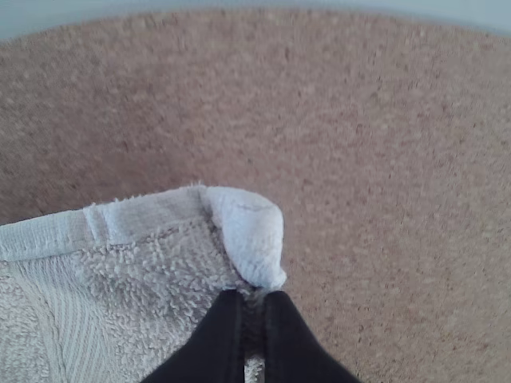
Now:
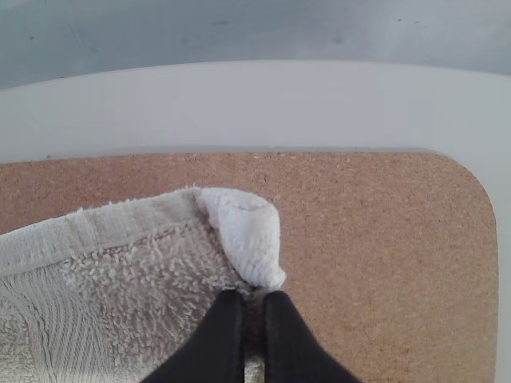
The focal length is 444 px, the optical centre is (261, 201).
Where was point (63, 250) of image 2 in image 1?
moved
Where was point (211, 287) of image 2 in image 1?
moved
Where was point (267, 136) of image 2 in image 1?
out of view
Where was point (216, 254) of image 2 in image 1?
moved
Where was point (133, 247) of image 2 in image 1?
moved
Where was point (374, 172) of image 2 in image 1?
[460, 60]
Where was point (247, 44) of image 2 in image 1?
out of view
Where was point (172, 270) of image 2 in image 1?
moved
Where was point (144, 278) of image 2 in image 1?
moved
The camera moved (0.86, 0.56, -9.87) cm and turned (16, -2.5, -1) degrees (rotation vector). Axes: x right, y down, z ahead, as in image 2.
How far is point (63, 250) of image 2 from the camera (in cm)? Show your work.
Match in image 1: it moved, so can't triangulate
Depth ≈ 9.9 cm
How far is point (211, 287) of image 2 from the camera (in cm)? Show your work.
Match in image 1: it moved, so can't triangulate
Depth ≈ 10.0 cm
